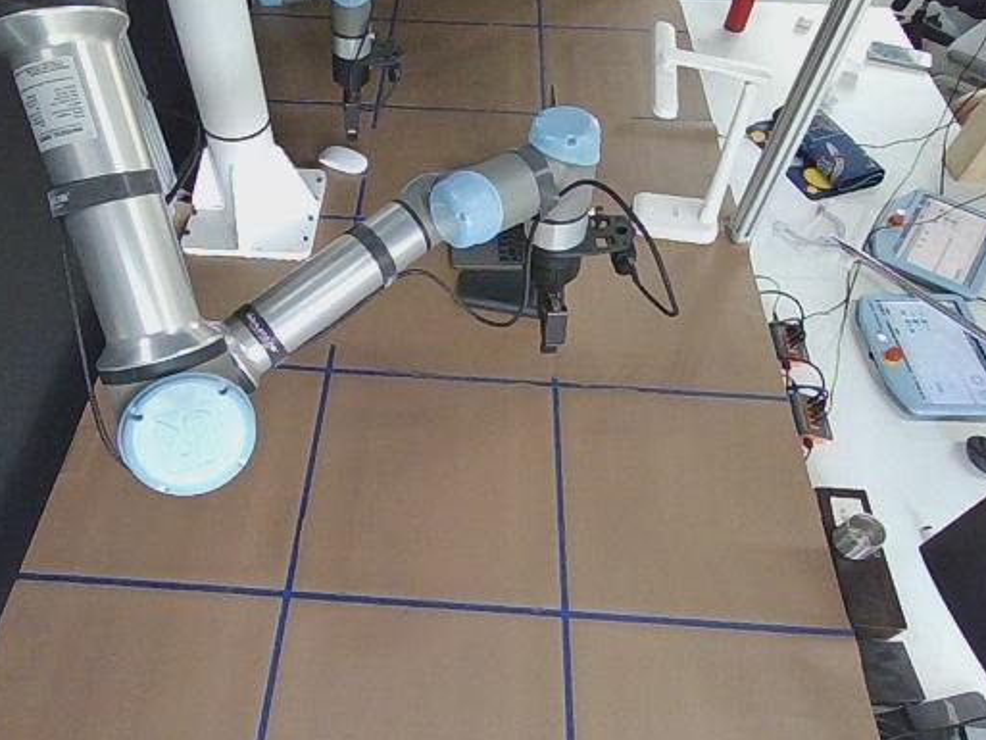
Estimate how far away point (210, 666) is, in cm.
96.7
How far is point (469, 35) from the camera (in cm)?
189.6
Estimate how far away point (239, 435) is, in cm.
64.0
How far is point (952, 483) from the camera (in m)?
1.244
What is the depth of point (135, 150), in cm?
59.2
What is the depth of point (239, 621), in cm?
100.3
